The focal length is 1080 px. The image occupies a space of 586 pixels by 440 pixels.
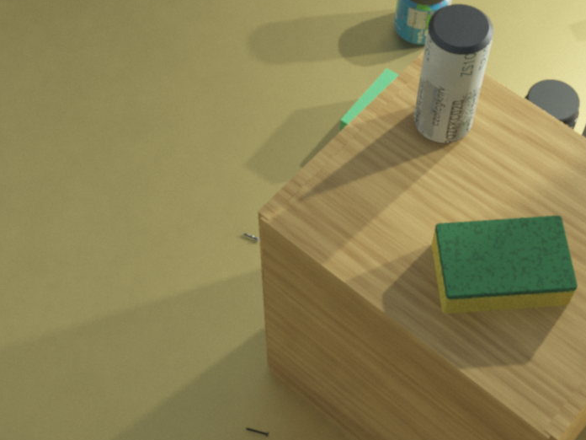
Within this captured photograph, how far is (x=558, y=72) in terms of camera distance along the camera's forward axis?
1467 mm

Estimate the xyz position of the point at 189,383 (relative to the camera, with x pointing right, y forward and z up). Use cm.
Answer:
(-11.9, 124.3, -18.7)

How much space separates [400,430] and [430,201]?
9.98 inches

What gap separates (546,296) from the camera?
0.88 m

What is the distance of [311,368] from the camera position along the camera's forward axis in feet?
3.71

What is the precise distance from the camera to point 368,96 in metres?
1.38

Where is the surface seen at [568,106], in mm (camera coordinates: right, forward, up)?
(323, 1272, 133)

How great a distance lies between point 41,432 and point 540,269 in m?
0.62

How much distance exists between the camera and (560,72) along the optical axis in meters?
1.47

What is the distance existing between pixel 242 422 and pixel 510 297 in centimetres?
44.5

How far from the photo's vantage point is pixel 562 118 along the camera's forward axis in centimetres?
126.3

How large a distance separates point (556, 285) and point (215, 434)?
488mm

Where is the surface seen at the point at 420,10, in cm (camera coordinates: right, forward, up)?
(16.8, 142.8, 27.5)

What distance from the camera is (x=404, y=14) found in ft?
4.76

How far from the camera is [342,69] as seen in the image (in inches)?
57.93

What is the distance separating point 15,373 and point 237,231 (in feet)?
1.04

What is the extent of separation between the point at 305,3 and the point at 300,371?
595mm

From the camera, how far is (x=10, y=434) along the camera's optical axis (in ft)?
3.98
